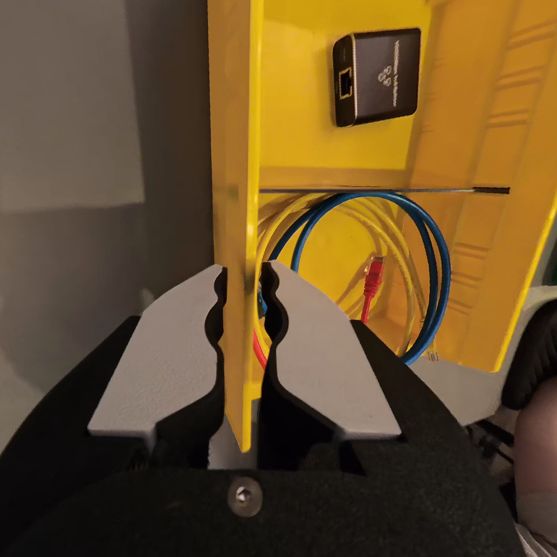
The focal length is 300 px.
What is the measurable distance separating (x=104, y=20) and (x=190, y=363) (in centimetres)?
19.1

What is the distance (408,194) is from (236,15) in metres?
0.209

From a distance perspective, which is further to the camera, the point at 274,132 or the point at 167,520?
the point at 274,132

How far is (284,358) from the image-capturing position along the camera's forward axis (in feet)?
0.263

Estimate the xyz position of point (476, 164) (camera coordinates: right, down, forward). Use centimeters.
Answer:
(14.5, -8.5, 24.2)

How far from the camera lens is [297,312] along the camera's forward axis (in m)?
0.098

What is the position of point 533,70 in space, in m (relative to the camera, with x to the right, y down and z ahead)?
(0.158, -0.131, 0.210)

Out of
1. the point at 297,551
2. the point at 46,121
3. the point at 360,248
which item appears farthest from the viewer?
the point at 360,248

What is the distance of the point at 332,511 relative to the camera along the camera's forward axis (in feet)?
0.157

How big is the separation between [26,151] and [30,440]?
16.9 centimetres

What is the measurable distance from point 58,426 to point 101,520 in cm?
2.5

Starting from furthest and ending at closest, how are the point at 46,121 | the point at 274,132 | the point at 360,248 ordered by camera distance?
the point at 360,248 > the point at 274,132 > the point at 46,121

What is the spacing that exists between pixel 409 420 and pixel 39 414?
81mm

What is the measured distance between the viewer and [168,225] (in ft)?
0.655

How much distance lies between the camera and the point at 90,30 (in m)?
0.153

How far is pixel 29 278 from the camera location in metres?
0.170

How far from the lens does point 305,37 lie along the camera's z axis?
206 mm

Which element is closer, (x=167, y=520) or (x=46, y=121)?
(x=167, y=520)

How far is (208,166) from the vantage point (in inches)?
7.91

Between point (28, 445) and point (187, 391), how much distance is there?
1.27 inches

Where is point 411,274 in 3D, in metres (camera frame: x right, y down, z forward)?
(0.116, -0.004, 0.279)

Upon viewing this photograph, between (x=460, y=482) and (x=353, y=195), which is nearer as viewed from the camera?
(x=460, y=482)

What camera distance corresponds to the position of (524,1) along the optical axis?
0.682 feet
